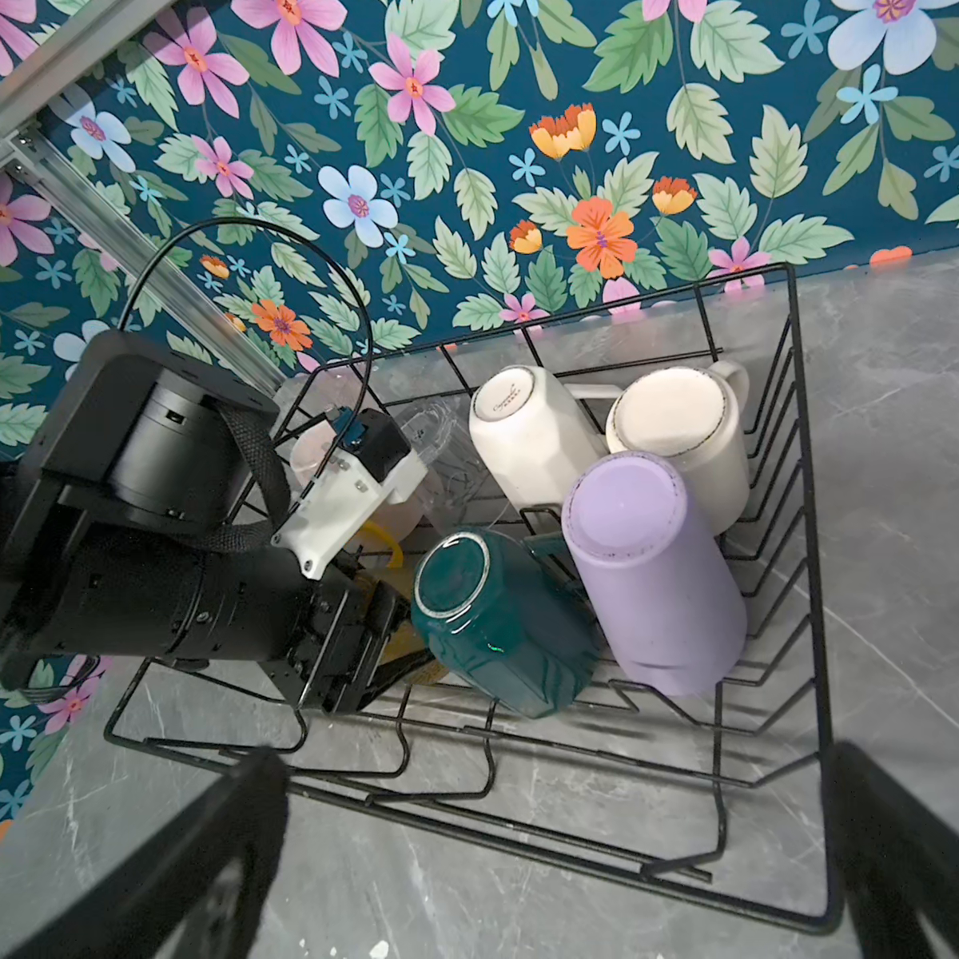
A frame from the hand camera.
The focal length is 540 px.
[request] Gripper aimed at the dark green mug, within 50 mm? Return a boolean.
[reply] False
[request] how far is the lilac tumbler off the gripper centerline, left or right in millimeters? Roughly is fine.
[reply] 49 to the right
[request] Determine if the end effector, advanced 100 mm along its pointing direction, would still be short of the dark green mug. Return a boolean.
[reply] True
